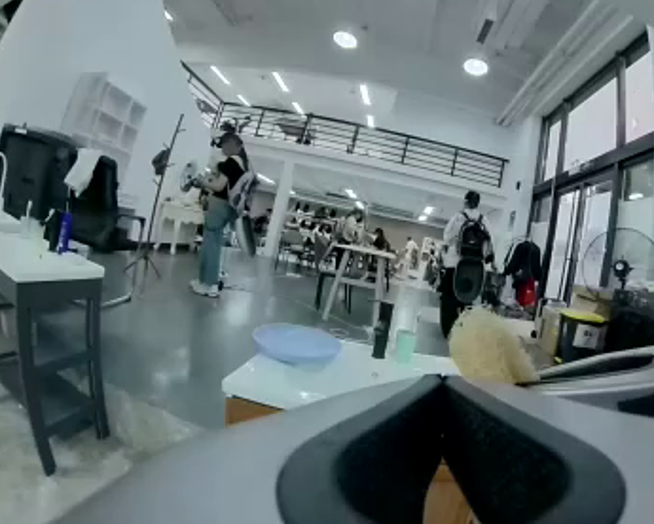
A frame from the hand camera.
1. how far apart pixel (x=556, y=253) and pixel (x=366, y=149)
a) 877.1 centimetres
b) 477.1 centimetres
b)
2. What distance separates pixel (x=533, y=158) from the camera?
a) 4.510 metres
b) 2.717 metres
a)
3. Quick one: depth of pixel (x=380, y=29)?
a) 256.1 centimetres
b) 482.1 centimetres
b)
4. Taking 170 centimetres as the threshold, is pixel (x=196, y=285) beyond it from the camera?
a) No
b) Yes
b)
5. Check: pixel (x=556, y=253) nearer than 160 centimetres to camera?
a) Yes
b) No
b)
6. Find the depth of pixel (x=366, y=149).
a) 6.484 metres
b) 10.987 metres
a)
